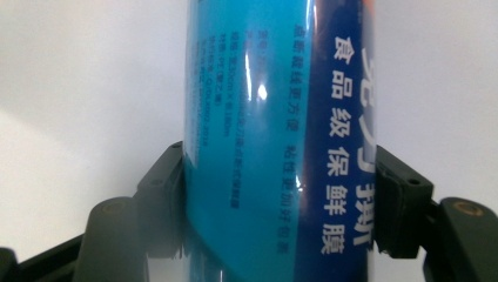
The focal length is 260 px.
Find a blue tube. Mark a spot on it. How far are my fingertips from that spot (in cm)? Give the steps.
Where the fingertips would meet: at (268, 160), depth ≈ 11.2 cm
Blue tube: at (278, 143), depth ≈ 6.3 cm
Ahead = object depth - fingertip depth = 6.3 - 11.2 = -4.9 cm
Right of the fingertips ≈ -0.1 cm
Down from the fingertips ≈ -0.8 cm
Total distance = √(ahead² + right² + down²) = √((-4.9)² + (-0.1)² + (-0.8)²) = 5.0 cm
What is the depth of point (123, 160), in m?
0.18
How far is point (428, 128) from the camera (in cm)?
15.7
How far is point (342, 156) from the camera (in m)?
0.07
